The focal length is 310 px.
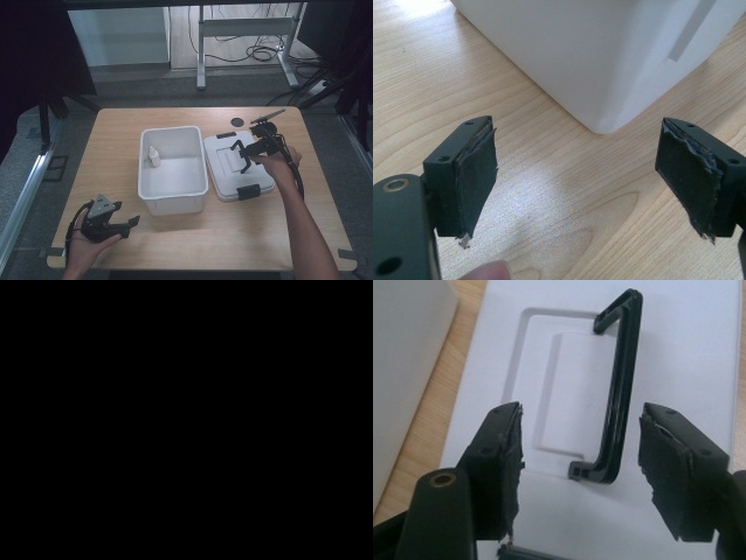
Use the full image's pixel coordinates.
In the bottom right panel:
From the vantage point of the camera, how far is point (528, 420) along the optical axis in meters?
0.197

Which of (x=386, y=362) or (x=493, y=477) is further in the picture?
(x=386, y=362)

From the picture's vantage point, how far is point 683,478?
0.251 ft

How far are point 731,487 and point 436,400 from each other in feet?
0.711

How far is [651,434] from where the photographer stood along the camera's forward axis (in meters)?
0.095

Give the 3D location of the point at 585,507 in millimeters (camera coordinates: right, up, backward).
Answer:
(15, -51, -180)

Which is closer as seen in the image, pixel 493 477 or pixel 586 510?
pixel 493 477

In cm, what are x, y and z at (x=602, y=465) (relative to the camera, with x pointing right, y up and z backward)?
(2.1, -2.2, -14.9)

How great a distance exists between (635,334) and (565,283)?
85mm

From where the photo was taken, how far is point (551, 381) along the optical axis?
20.1cm

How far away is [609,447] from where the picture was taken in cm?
14.6

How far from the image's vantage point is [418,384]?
0.227 metres

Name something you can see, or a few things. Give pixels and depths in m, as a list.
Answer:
- lid (696, 332): 0.193 m

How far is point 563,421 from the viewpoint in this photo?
19.3cm

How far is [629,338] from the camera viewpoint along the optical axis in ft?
0.509

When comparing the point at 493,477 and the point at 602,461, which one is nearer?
the point at 493,477

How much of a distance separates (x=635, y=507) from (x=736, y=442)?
0.085 metres

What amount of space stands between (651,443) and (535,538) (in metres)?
0.114
